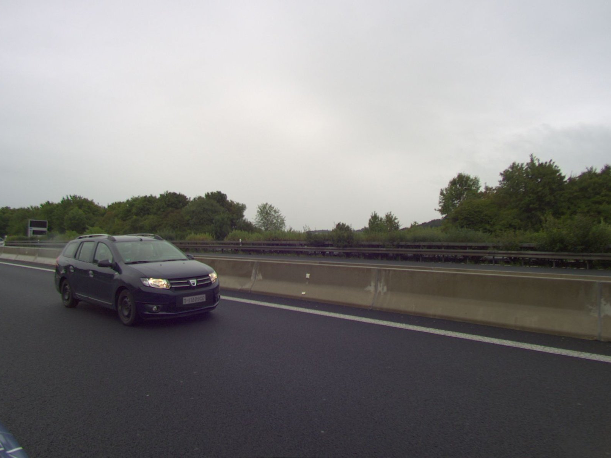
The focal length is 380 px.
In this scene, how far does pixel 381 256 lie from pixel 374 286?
58.3ft

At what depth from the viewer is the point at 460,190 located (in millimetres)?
55467

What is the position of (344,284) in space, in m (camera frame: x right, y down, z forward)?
(0.83, 1.16, 8.27)

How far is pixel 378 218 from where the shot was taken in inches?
2157

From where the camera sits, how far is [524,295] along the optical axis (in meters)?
6.22

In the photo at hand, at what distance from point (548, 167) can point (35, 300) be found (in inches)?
1871

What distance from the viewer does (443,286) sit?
6964 mm

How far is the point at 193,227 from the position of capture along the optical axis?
78144mm

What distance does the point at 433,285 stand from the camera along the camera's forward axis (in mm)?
7082

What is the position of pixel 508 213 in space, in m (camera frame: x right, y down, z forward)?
(22.11, -1.70, 42.88)

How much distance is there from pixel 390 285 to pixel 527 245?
51.4 feet

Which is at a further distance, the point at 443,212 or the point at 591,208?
the point at 443,212

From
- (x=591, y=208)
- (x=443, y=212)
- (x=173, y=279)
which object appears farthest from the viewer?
(x=443, y=212)

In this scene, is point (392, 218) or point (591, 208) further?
point (392, 218)

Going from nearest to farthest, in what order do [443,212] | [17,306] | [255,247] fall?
[17,306], [255,247], [443,212]

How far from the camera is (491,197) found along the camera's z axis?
160ft

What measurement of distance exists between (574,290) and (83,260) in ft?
27.8

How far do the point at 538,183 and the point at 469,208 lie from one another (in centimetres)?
716

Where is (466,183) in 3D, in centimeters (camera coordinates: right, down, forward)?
(2241, -614, 5456)

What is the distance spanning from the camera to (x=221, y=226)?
75.5 m

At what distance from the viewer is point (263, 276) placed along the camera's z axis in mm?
9771

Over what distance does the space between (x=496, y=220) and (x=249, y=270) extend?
133 feet

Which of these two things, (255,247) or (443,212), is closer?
(255,247)
